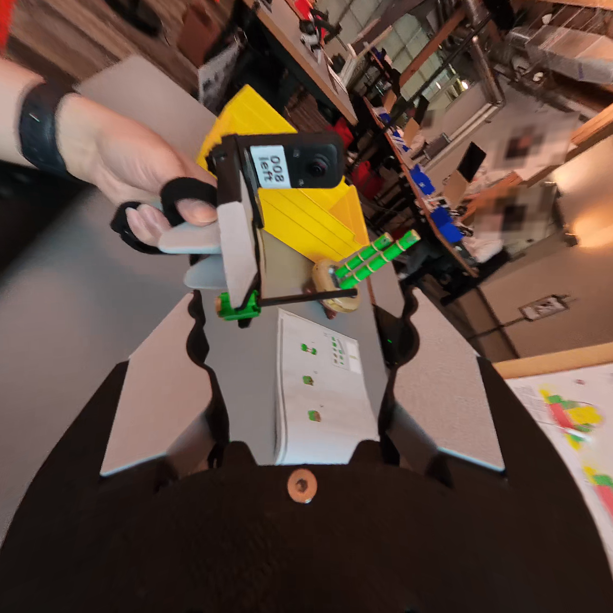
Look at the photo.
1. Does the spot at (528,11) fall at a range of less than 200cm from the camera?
no
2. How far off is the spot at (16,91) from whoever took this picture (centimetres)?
16.4cm
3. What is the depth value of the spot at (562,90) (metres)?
4.604m
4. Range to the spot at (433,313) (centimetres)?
10.6cm
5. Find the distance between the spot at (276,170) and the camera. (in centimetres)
23.5cm
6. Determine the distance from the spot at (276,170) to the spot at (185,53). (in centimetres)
295.5cm
